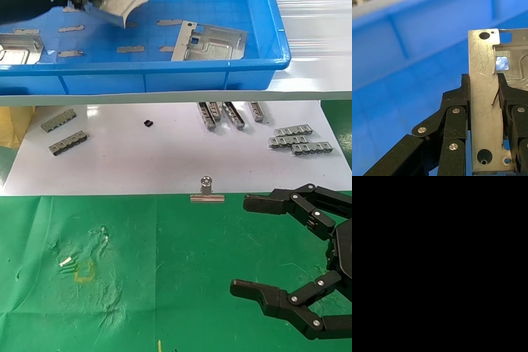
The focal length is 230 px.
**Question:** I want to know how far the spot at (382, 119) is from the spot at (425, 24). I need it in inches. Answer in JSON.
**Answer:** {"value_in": 5.1}

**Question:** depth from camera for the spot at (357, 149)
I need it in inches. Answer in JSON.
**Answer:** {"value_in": 10.3}

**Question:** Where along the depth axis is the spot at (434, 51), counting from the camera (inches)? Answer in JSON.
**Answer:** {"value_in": 12.9}

